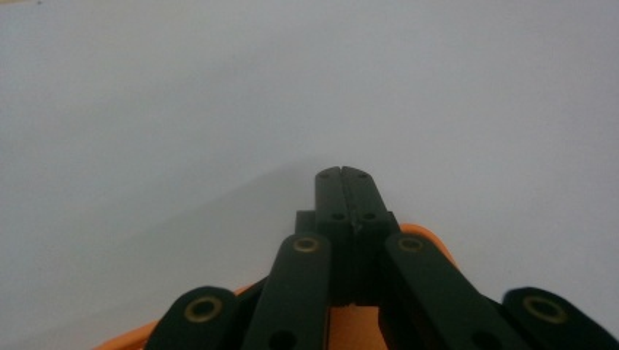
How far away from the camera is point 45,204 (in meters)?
0.107

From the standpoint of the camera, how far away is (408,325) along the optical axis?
6.2 centimetres

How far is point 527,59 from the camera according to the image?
6.92 inches

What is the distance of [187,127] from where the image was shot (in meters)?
0.127

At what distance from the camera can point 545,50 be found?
181 millimetres

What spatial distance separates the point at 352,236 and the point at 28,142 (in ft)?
0.407

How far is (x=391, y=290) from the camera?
0.220 feet

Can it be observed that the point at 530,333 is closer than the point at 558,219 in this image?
Yes

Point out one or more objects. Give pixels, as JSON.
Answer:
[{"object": "orange case", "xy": [425, 235]}]

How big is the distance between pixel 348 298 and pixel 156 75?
12.1 centimetres

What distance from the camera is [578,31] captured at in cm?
19.4

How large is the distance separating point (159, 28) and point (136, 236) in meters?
0.100

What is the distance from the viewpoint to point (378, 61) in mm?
158

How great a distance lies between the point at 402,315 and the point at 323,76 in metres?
0.114

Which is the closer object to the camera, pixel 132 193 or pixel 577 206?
pixel 132 193

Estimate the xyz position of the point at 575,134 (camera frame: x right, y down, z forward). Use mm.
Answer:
(131, -20, 155)

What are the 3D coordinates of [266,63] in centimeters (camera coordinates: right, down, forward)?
(-2.0, -5.2, 14.8)

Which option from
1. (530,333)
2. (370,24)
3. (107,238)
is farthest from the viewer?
(370,24)
